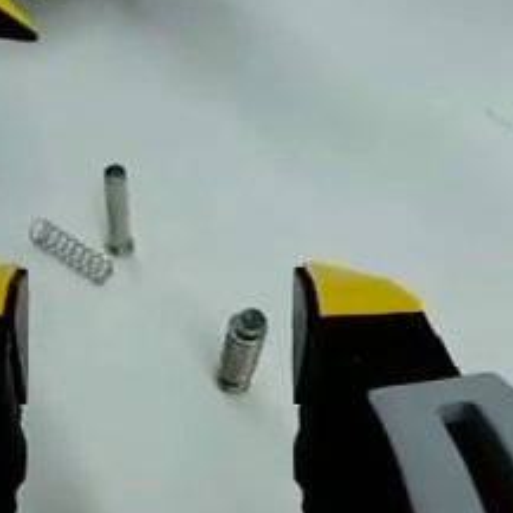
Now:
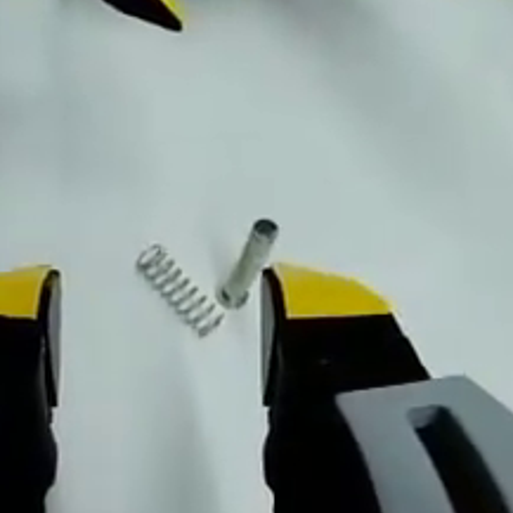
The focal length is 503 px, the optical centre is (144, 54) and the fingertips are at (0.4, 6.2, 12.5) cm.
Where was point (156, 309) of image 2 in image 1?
[58, 273]
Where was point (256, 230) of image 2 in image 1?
[108, 176]
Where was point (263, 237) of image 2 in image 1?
[117, 181]
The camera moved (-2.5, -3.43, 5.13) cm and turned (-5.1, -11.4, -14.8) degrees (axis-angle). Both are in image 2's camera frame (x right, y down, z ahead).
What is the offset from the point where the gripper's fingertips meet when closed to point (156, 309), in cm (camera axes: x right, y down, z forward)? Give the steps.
In image 1: (58, 273)
Lens distortion: too large to triangulate
Depth ≈ 21.6 cm
Right of the camera ≈ 0.6 cm
Down from the camera ≈ 12.1 cm
Offset = (right, down, depth) - fingertips = (0.6, 12.1, 21.6) - (0.4, 6.2, 12.5) = (0.2, 5.9, 9.1) cm
Is that point where the fingertips would close? no
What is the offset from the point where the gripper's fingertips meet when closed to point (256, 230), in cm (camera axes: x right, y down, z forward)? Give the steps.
In image 1: (108, 176)
Lens distortion: too large to triangulate
Depth ≈ 19.4 cm
Right of the camera ≈ 4.6 cm
Down from the camera ≈ 7.2 cm
Offset = (right, down, depth) - fingertips = (4.6, 7.2, 19.4) - (0.4, 6.2, 12.5) = (4.2, 1.0, 6.9) cm
Is that point where the fingertips would close? no
